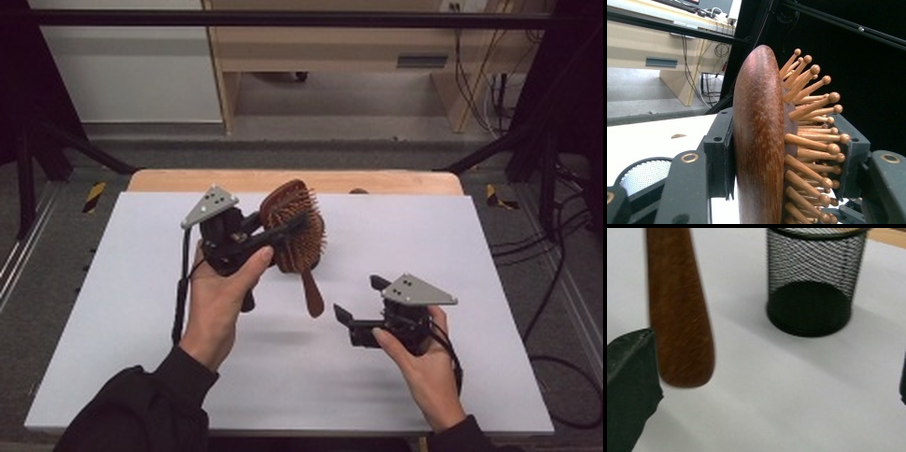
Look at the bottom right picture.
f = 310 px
dist the point at <797, 261> to the handle at pixel <674, 296>:
12 cm
range to the point at <636, 279>:
36 cm
the handle at pixel <674, 296> camera distance:
13 cm
depth reading for the point at <812, 440>:
20 cm
distant one of the point at <721, 264>, the point at <902, 354>:
The point at <721, 264>
camera-to-point at <784, 285> distance:
25 cm
